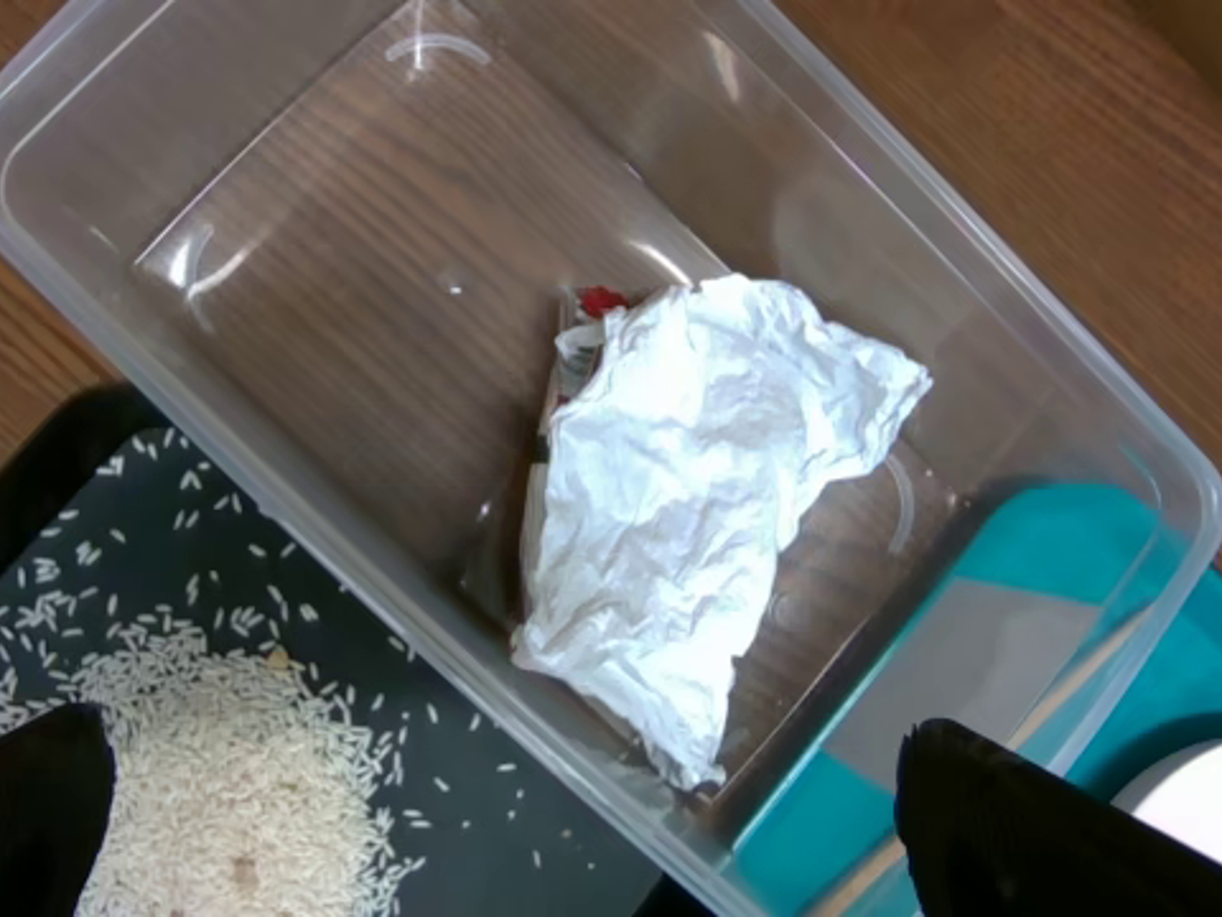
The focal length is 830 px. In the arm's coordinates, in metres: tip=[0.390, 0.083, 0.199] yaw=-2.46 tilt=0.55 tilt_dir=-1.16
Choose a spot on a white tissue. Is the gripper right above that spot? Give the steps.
White tissue: at (742, 406)
Spot straight below the gripper: (431, 625)
Gap right in the picture ≈ 0.106 m
Gap up in the picture ≈ 0.065 m
Picture right, in the arm's axes = (cos(yaw), sin(yaw)) = (cos(-2.46), sin(-2.46)) = (-0.777, -0.630)
Picture up, in the arm's axes = (-sin(yaw), cos(yaw)) = (0.630, -0.777)
Move = gap right · picture right + gap up · picture up = 0.106 · (-0.777, -0.630) + 0.065 · (0.630, -0.777) = (-0.041, -0.117) m
Target = tip + move = (0.390, 0.083) + (-0.041, -0.117) = (0.349, -0.034) m
Length of the move = √((-0.041)² + (-0.117)²) = 0.124 m
Lined up (within 0.02 m)? 0.124 ≥ 0.02, so no
